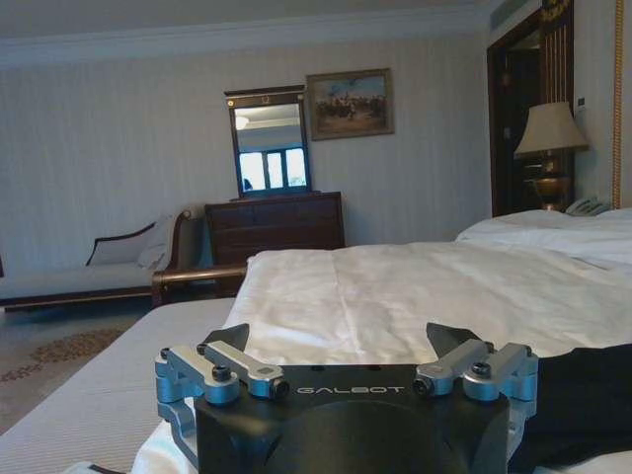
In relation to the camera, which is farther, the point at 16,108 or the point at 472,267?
the point at 16,108

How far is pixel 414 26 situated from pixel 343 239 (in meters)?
2.15

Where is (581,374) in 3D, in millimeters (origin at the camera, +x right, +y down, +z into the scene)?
(353, 179, 520)

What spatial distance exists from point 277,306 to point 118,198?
10.912 feet

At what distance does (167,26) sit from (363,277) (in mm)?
3364

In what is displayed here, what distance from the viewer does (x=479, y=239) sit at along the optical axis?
1788mm

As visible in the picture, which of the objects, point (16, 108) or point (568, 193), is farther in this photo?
point (16, 108)

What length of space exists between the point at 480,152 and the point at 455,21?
126.1 cm

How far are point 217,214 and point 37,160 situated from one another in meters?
1.91

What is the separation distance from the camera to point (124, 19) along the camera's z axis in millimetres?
3234

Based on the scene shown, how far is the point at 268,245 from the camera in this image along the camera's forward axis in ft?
11.00

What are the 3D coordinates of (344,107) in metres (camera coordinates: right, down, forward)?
(0.246, -1.283, 3.705)

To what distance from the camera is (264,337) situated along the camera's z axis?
2.573 feet

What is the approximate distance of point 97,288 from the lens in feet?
10.10

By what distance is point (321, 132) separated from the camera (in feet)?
12.21

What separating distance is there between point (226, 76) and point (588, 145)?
2.95 metres

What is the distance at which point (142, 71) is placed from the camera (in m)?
3.57

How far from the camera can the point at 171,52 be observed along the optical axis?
3551mm

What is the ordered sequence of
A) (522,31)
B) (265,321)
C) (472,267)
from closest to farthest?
(265,321) < (472,267) < (522,31)

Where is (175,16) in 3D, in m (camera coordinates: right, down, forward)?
(-1.215, -1.918, 3.283)

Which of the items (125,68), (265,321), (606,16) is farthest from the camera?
(125,68)

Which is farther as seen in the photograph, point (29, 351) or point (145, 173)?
point (145, 173)

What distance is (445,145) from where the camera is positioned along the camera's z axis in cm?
382.1
